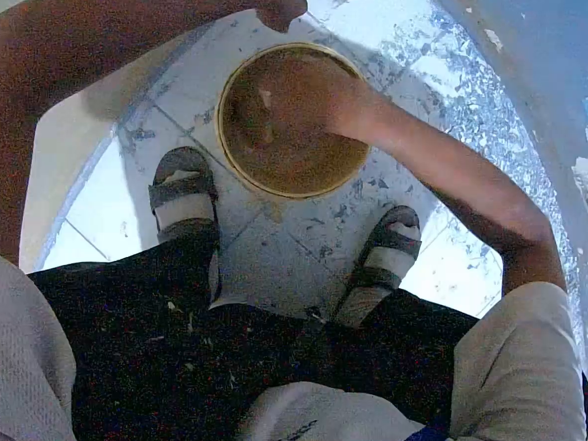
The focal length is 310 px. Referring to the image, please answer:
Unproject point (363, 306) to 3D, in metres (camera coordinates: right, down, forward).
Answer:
(0.122, 0.150, 0.511)

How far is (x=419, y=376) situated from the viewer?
41.6 cm

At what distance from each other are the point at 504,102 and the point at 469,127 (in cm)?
13.1

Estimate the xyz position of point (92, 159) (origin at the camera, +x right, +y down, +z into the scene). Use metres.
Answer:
(-0.375, -0.118, 0.474)

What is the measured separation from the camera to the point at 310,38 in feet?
1.509

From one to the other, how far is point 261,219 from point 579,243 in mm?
956

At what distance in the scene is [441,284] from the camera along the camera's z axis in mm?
636

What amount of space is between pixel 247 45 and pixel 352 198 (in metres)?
0.329

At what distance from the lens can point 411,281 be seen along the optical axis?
624 millimetres

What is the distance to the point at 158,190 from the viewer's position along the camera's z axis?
0.491 meters

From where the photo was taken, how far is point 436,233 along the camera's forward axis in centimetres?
58.9

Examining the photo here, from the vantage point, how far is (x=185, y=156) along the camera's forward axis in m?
0.485

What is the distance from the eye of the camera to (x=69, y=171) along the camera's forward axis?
0.471m

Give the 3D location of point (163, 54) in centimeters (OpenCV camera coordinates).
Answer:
(-22.5, -29.1, 43.9)

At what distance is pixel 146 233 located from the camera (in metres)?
0.513
